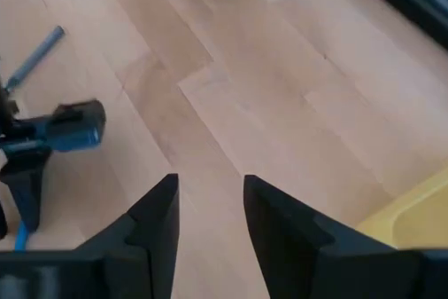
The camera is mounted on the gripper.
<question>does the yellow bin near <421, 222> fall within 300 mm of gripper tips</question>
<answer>yes</answer>
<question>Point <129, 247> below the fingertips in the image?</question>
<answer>yes</answer>
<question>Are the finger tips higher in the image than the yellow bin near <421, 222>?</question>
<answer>yes</answer>
